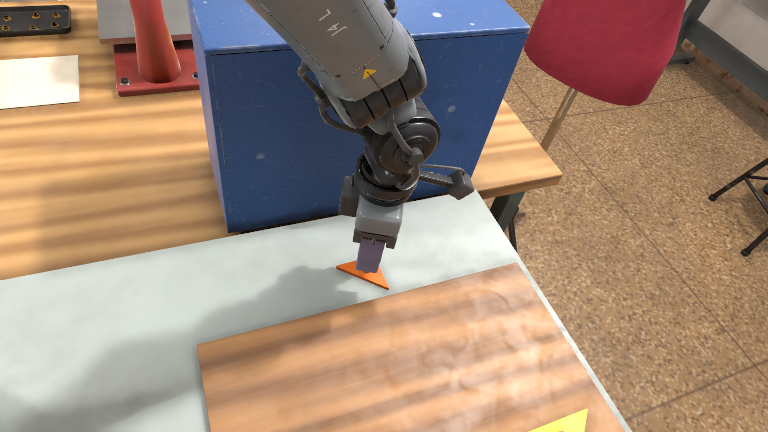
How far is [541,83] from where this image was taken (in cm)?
265.1

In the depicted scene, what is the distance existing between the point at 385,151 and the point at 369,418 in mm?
301

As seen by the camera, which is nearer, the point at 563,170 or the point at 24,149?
the point at 24,149

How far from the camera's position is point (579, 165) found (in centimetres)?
225.9

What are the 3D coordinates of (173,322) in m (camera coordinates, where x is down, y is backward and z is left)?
(0.129, -0.612, 0.254)

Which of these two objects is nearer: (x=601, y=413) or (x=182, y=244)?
(x=601, y=413)

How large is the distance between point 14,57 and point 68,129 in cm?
23.3

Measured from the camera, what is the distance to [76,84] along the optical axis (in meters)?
0.886

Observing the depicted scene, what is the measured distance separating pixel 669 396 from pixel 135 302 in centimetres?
160.6

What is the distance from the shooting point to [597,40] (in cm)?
111.3

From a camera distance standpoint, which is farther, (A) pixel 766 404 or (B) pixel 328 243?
(A) pixel 766 404

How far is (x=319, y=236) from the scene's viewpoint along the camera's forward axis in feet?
2.393

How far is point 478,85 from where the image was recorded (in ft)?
2.260

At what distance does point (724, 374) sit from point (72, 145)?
1939 mm

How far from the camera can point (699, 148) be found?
2485mm

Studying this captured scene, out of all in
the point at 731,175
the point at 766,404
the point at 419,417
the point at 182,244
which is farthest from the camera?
the point at 731,175

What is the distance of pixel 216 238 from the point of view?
0.724 metres

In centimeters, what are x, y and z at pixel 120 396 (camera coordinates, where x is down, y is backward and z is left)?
(19.6, -54.9, 28.5)

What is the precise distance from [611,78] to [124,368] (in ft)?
3.619

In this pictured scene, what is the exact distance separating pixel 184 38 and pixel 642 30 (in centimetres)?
93.1

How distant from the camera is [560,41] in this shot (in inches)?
46.02

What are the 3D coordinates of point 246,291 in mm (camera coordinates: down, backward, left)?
(98, -654, 178)

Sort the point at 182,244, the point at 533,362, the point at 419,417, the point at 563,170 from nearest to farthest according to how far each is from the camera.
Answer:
1. the point at 419,417
2. the point at 533,362
3. the point at 182,244
4. the point at 563,170
